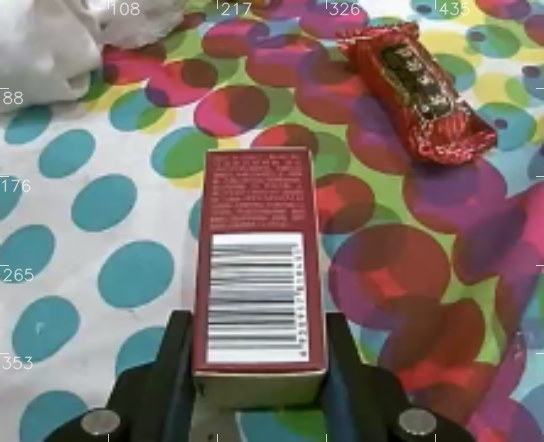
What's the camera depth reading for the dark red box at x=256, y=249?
Approx. 115 mm.
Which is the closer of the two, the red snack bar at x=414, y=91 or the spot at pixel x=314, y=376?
The spot at pixel x=314, y=376.
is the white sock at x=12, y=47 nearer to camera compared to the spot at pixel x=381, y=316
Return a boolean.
False
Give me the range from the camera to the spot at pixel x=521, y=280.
Approx. 113 mm.
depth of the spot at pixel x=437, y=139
Approx. 150 mm.
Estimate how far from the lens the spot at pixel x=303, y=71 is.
Approx. 192 mm.
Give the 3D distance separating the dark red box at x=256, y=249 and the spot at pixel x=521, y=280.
Approx. 66 mm.
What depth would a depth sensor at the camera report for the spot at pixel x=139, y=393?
Approx. 92 mm.
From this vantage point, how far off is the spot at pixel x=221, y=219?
Approx. 119 mm.
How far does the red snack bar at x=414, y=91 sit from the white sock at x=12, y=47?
Approx. 151 mm.
